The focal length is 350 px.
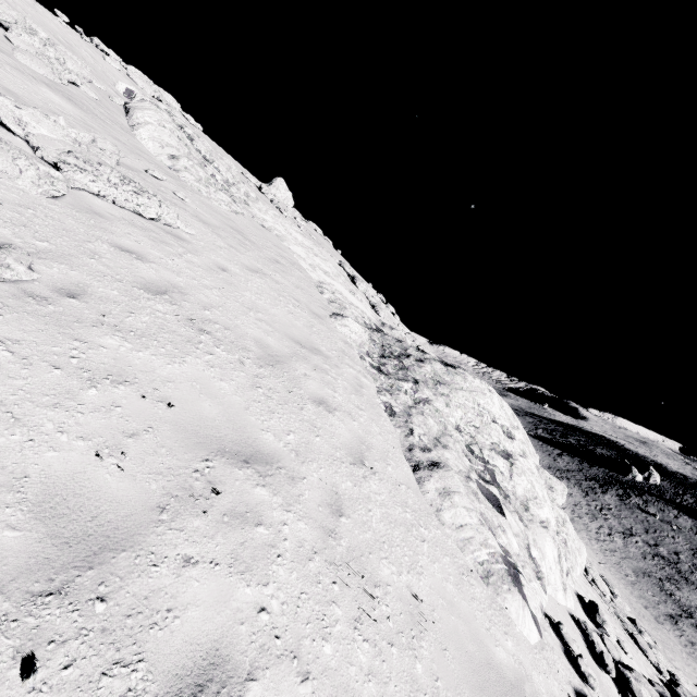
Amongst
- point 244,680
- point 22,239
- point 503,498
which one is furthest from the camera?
point 503,498

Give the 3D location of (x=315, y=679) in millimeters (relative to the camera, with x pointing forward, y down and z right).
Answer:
(2783, 2640, -265)

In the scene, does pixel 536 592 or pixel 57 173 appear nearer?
pixel 57 173

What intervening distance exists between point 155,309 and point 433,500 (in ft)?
19.0

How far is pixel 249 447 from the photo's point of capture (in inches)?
166

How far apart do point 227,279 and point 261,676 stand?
7.11 metres

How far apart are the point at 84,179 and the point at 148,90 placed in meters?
20.2

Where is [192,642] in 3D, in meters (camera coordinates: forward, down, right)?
(2.38, 2.01, -1.07)

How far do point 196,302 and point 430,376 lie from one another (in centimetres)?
738

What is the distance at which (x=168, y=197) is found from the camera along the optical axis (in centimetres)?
971

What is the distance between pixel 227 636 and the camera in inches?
101

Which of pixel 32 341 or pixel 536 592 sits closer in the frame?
pixel 32 341

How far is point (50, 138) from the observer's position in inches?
267

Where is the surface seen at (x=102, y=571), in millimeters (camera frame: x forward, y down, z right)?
(2377, 1519, -1675)

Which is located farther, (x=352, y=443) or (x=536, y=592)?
(x=536, y=592)

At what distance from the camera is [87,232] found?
569 centimetres

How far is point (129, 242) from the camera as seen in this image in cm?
636

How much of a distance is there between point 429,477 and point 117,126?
15.1 m

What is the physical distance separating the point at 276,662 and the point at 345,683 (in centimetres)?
73

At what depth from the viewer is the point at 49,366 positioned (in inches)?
131

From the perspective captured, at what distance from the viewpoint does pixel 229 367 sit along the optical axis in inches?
206

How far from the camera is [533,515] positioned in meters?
9.06

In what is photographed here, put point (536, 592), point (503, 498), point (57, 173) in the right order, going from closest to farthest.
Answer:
point (57, 173), point (536, 592), point (503, 498)
